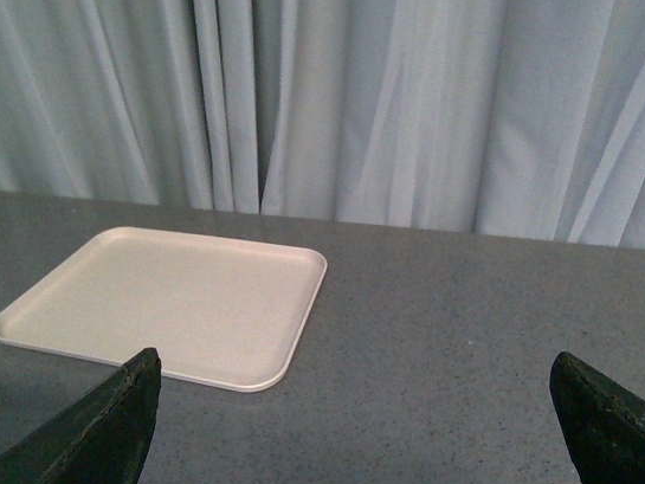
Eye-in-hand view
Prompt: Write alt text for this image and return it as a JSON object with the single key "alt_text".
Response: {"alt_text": "Empty pale pink tray on a dark grey surface, with light grey curtains behind and two black gripper fingers in the foreground"}

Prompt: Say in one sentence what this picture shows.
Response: An empty, pale pinkish tray with rounded corners sits on a dark grey surface in front of light grey curtains, with two black gripper fingers at the bottom of the view.

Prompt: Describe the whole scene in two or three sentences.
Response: A shallow, cream-pink rectangular tray lies empty on the left side of a dark grey, speckled surface. Pale grey curtains hang in folds behind it. The black tips of a gripper reach in from the lower left and lower right, with nothing held between them.

Prompt: What's the range from the camera to the plate at (174, 301)? Measure in cm. Tell me briefly.
Response: Close to 51.4 centimeters.

